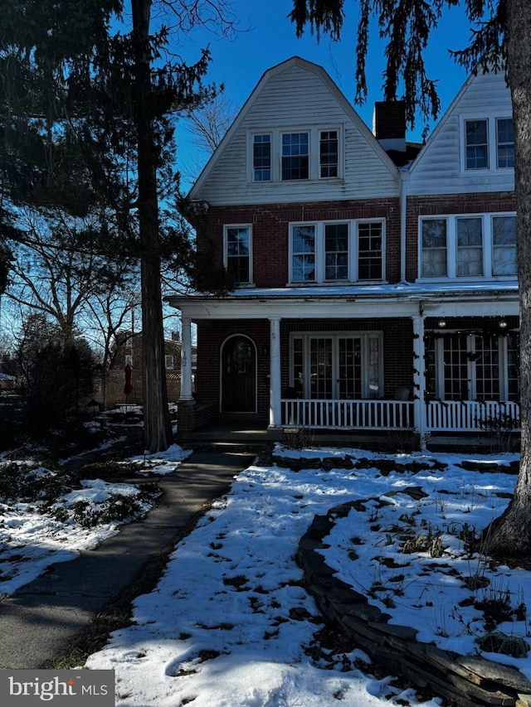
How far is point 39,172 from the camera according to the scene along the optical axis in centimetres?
800

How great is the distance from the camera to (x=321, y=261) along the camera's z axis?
13.2 meters

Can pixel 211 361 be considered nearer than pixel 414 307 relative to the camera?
No

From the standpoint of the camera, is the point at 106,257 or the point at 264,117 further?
the point at 264,117

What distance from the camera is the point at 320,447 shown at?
10906 mm

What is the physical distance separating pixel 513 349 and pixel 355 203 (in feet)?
18.4

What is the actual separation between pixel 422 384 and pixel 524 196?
691 centimetres

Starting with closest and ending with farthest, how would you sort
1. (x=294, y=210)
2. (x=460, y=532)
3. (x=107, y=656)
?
(x=107, y=656) → (x=460, y=532) → (x=294, y=210)

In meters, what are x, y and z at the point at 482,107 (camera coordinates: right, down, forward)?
(5.49, -6.23, 12.66)

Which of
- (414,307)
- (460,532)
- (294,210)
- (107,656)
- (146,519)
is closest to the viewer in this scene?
(107,656)

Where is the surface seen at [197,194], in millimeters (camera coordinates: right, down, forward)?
(-1880, -4376, 13758)

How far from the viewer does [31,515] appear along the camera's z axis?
6.61m

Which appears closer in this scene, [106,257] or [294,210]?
[106,257]

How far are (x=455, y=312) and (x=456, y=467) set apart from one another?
361cm

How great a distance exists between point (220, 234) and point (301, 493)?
27.6 feet

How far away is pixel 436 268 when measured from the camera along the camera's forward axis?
1287 centimetres

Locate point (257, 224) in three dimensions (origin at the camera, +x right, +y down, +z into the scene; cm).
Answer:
(-21, -349, 1352)

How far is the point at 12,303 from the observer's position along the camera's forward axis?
25.5m

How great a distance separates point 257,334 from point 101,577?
966 centimetres

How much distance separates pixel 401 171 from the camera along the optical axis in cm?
1278

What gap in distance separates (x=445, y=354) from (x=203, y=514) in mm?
9063

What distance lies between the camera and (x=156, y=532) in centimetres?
605

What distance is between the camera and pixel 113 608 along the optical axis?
400cm
